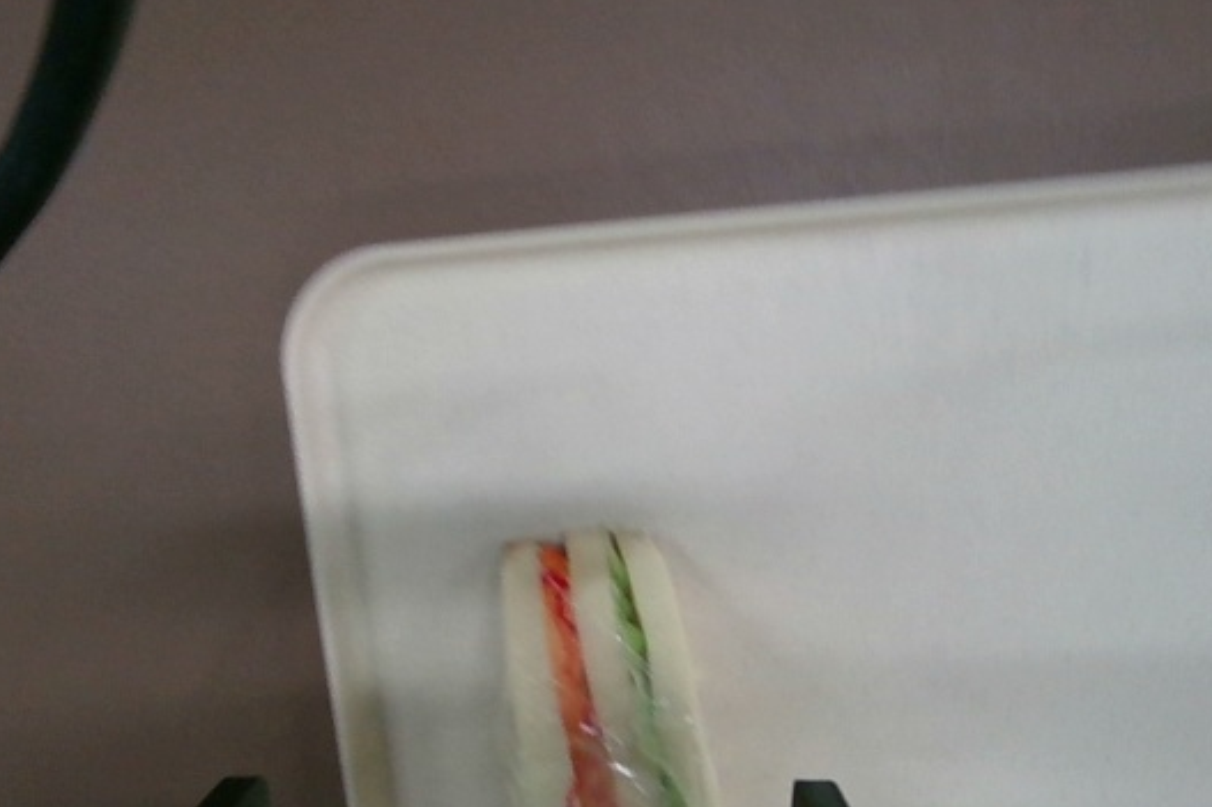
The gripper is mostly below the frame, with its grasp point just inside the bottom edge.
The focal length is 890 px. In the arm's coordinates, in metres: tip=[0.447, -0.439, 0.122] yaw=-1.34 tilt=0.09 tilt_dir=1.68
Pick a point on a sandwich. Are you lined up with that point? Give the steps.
Sandwich: pixel (615, 780)
Where the gripper would land: (580, 660)
Error right in the picture ≈ 0.010 m
Error up in the picture ≈ -0.024 m
Picture right, in the arm's axes = (cos(yaw), sin(yaw)) = (cos(-1.34), sin(-1.34)) = (0.229, -0.973)
Picture up, in the arm's axes = (-sin(yaw), cos(yaw)) = (0.973, 0.229)
Move = error right * picture right + error up * picture up = 0.010 * (0.229, -0.973) + (-0.024) * (0.973, 0.229) = (-0.021, -0.015) m
Target = tip + move = (0.447, -0.439) + (-0.021, -0.015) = (0.426, -0.454) m
Length of the move = sqrt((-0.021)^2 + (-0.015)^2) = 0.026 m
Lined up (within 0.02 m)? 0.026 >= 0.02, so no
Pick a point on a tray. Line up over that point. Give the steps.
Tray: pixel (973, 460)
Where the gripper would land: (580, 660)
Error right in the picture ≈ 0.113 m
Error up in the picture ≈ 0.048 m
Picture right, in the arm's axes = (cos(yaw), sin(yaw)) = (cos(-1.34), sin(-1.34)) = (0.229, -0.973)
Picture up, in the arm's axes = (-sin(yaw), cos(yaw)) = (0.973, 0.229)
Move = error right * picture right + error up * picture up = 0.113 * (0.229, -0.973) + 0.048 * (0.973, 0.229) = (0.073, -0.099) m
Target = tip + move = (0.447, -0.439) + (0.073, -0.099) = (0.520, -0.538) m
Length of the move = sqrt(0.073^2 + (-0.099)^2) = 0.123 m
Already lined up (within 0.02 m)? 0.123 >= 0.02, so no
